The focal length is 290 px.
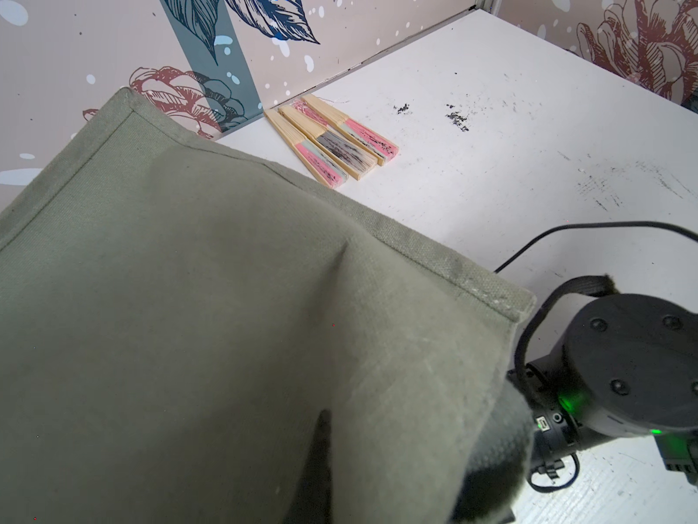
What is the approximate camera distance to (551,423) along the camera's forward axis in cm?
19.7

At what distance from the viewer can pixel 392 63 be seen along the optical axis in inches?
22.51

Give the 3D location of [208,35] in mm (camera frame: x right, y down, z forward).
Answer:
(-211, -318, 425)

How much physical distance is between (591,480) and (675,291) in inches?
8.90

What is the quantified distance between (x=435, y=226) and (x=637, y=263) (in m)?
0.234

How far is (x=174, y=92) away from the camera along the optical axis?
0.444 meters

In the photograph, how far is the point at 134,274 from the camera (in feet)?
0.491

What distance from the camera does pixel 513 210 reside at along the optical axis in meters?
0.403

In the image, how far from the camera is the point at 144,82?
1.356ft

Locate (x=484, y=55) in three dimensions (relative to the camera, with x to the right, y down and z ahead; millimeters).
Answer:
(260, -374, 573)

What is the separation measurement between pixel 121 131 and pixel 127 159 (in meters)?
0.021

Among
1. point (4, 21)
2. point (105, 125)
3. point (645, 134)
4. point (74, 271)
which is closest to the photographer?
point (74, 271)

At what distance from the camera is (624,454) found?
278mm

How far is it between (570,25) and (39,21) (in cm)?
86.3

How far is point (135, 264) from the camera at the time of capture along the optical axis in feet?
0.498

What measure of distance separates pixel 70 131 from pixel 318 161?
35.4 cm

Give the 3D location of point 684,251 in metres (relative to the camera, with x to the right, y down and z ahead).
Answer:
(0.399, -0.012, 0.367)

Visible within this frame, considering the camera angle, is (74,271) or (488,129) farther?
(488,129)

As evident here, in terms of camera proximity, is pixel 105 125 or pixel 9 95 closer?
pixel 105 125

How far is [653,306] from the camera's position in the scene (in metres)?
0.149

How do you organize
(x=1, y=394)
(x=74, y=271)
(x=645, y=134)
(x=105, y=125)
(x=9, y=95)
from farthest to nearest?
(x=645, y=134) > (x=9, y=95) > (x=105, y=125) > (x=74, y=271) > (x=1, y=394)

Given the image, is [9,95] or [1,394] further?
[9,95]

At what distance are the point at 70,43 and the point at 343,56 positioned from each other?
428 mm
